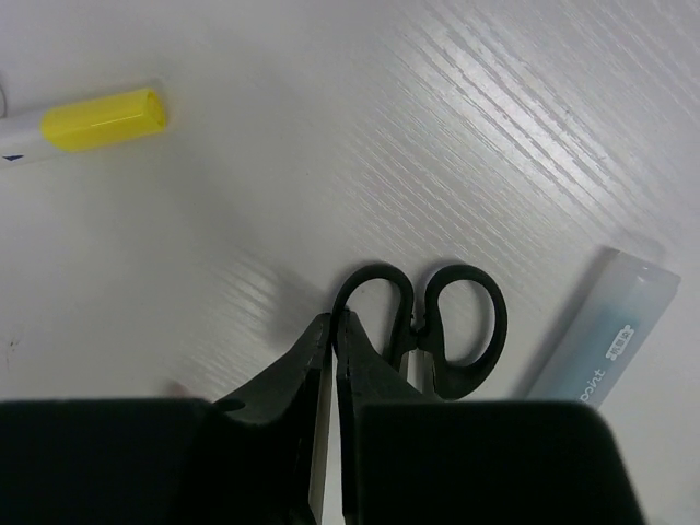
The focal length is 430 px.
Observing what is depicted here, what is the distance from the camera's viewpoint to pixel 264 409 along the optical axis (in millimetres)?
70

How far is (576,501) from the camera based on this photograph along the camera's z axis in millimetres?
29

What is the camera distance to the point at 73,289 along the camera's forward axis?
14.6 cm

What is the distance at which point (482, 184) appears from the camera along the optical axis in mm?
138

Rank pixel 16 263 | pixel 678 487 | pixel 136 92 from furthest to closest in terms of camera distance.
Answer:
pixel 678 487
pixel 16 263
pixel 136 92

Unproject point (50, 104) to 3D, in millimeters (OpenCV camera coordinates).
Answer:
(-89, -48, 126)

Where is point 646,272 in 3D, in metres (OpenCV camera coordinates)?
(0.095, 0.002, 0.138)

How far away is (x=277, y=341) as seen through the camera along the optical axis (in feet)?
0.51

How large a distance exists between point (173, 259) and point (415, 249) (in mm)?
81

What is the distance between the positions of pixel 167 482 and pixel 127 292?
0.438ft

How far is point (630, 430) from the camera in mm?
174

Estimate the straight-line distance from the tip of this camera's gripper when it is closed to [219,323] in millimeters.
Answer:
42

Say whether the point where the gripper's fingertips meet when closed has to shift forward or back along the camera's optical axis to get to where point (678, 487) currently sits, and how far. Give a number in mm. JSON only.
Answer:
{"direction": "forward", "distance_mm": 36}

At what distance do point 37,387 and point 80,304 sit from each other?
0.132ft

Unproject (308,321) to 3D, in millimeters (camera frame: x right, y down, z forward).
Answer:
(-15, 20, 153)

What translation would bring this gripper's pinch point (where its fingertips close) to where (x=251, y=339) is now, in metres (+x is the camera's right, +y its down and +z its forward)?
(-0.031, 0.007, 0.005)

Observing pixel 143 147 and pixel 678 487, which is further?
pixel 678 487

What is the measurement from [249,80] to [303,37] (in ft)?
0.06

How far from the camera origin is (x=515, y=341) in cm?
15.8

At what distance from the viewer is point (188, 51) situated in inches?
4.84

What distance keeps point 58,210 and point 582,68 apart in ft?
0.55

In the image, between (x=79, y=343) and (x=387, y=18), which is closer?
(x=387, y=18)

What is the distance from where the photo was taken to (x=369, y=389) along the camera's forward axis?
0.08 metres

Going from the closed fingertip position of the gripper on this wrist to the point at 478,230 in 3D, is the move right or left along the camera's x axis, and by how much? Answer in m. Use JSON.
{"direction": "right", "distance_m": 0.047}

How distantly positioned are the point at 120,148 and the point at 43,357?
0.08m

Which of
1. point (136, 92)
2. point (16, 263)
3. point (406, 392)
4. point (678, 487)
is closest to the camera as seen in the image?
point (406, 392)

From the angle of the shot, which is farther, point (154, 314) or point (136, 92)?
point (154, 314)
